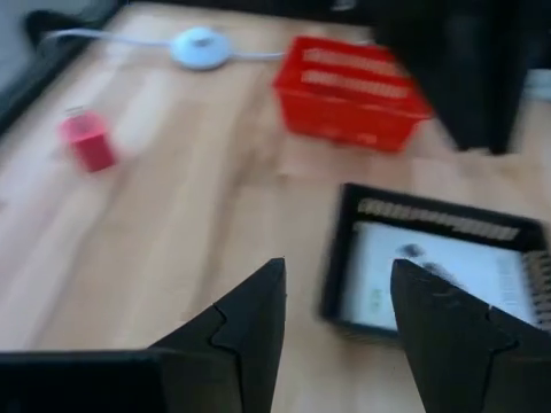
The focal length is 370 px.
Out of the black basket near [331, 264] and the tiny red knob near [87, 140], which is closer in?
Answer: the black basket
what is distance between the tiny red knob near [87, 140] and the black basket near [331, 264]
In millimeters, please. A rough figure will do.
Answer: 238 mm
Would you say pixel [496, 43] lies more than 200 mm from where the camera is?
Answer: no
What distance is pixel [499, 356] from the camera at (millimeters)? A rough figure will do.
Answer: 54 mm
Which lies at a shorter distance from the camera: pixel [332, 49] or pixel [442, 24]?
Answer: pixel [442, 24]
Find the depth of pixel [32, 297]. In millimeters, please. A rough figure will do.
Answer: 279 mm
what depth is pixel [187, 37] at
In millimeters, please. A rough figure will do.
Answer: 468 mm
